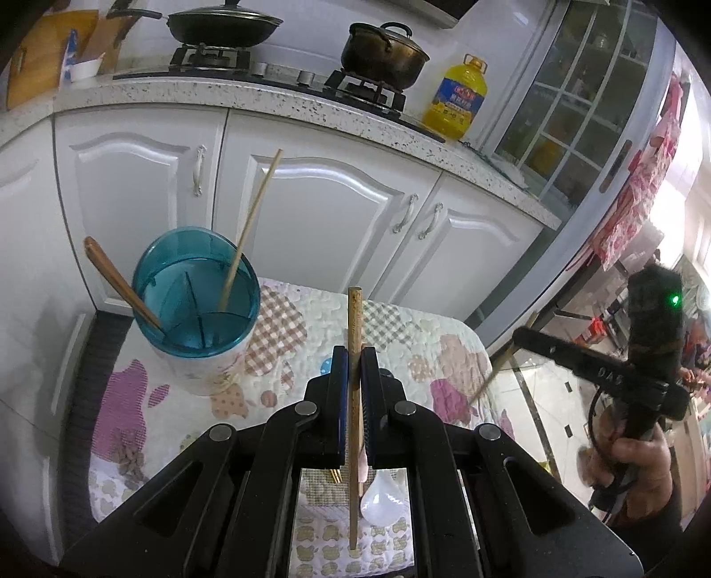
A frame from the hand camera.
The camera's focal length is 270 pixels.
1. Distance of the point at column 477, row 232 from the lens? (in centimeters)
about 66.1 centimeters
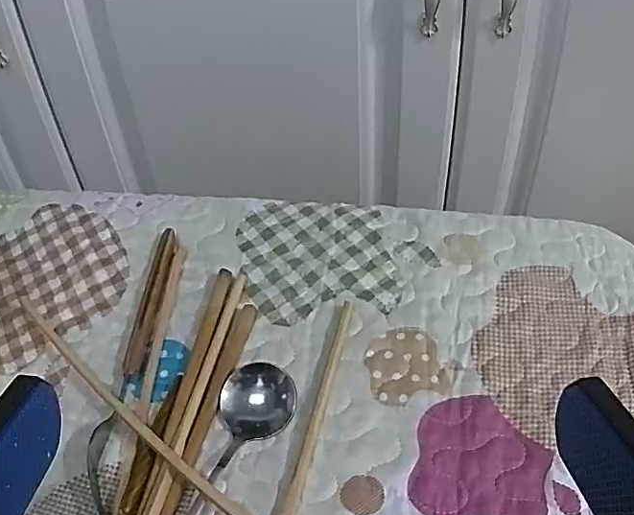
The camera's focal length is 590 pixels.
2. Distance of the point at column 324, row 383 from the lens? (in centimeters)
about 31.2 centimeters
